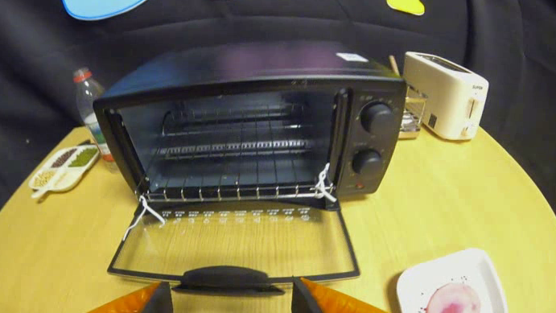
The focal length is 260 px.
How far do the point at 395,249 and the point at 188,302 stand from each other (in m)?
0.262

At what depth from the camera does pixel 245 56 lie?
0.329m

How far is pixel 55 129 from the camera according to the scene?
0.627 meters

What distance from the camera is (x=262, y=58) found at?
31.5 centimetres

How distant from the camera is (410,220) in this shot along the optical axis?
0.332 metres

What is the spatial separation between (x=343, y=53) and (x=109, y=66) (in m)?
0.598

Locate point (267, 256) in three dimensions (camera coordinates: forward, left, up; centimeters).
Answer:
(29.5, 0.9, -13.6)

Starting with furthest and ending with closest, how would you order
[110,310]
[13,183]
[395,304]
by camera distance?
1. [13,183]
2. [395,304]
3. [110,310]

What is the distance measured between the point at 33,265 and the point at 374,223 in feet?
1.765

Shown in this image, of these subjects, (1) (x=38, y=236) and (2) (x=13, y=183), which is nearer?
(1) (x=38, y=236)

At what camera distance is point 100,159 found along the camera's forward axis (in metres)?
0.471

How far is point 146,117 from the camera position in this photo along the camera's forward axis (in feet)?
1.099

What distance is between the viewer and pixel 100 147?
39.4 centimetres

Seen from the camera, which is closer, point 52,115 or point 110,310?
point 110,310

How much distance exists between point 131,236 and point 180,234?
7.6 cm

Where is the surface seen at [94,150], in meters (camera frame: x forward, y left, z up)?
(0.489, 0.407, 0.025)

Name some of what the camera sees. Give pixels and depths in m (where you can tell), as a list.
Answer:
- plastic bottle (88, 106)
- toaster oven (249, 122)
- small divided dish (64, 168): 0.436 m
- white square plate (417, 288): 0.228 m
- wooden table (34, 263): 0.252 m
- white toaster (446, 94): 0.440 m

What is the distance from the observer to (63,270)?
0.829 ft
